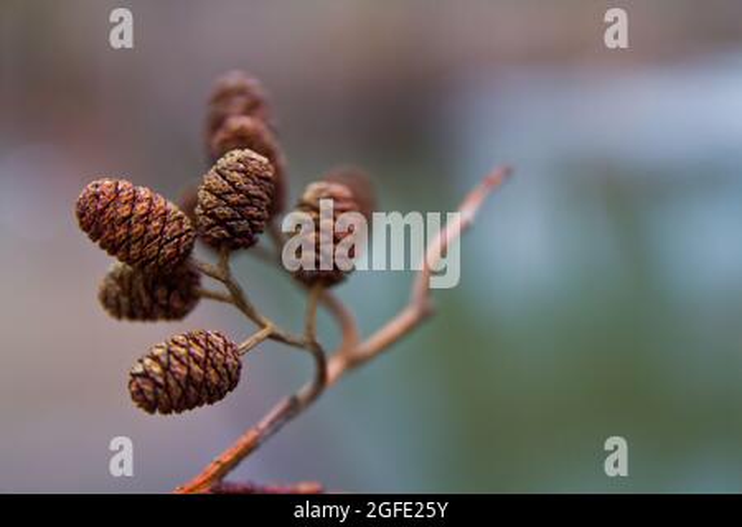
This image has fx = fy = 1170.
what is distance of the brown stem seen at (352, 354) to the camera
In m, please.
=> 0.189
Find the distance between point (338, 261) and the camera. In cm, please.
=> 16.2
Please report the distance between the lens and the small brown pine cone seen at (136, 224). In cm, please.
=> 14.6
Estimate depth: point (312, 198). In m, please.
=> 0.161
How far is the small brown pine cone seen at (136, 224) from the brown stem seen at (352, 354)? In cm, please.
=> 5.4
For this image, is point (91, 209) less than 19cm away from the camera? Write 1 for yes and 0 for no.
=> 1
